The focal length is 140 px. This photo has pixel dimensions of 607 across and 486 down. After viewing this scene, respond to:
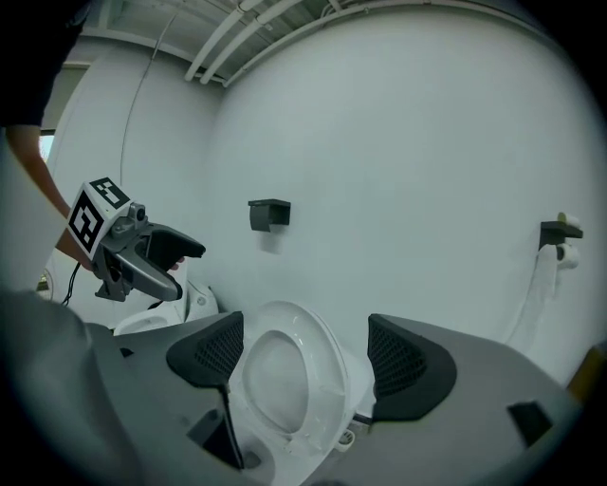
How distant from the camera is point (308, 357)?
0.234 meters

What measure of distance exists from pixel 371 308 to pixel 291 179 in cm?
60.7

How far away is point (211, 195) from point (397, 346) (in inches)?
55.91

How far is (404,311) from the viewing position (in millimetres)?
387

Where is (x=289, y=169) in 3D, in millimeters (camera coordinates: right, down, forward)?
(-68, -350, 601)

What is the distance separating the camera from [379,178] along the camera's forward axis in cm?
40.8

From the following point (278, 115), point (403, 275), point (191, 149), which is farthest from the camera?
point (191, 149)

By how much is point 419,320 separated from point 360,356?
27.2 centimetres

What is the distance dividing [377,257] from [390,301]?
15.2 cm

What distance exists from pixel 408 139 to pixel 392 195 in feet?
0.677

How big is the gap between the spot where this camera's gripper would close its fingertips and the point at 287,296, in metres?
0.580

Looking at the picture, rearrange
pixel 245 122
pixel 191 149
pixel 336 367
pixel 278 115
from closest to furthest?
1. pixel 336 367
2. pixel 278 115
3. pixel 245 122
4. pixel 191 149

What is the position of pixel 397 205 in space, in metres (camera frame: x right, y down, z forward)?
(0.287, -0.126, 0.387)

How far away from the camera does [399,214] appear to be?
387 millimetres

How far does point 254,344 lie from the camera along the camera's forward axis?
1.035 feet

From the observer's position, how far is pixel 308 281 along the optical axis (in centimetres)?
58.3

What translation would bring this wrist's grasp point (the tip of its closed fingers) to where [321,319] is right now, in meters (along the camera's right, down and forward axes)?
(0.040, 0.097, 0.167)

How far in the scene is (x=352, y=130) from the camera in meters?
0.435

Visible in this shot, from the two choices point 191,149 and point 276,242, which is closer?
point 276,242

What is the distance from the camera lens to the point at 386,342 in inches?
2.44

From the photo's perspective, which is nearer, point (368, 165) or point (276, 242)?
point (368, 165)

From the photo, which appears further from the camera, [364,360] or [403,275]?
[364,360]

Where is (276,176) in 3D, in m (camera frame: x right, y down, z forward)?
(-0.138, -0.343, 0.648)

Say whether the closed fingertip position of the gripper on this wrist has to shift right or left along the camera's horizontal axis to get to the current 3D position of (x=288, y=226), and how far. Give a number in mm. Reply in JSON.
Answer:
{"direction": "left", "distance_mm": 64}

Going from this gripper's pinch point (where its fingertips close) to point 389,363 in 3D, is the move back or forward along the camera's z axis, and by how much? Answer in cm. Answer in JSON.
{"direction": "back", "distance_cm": 4.9}

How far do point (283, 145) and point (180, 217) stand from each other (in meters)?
1.202

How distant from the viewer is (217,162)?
3.307 ft
